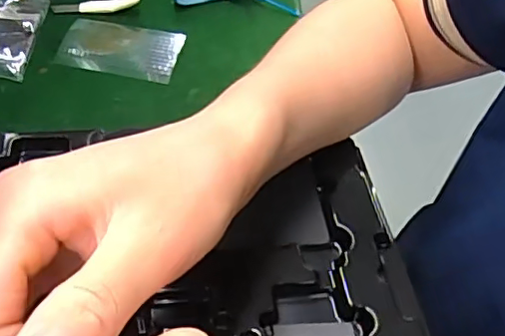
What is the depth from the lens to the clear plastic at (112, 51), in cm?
51.9
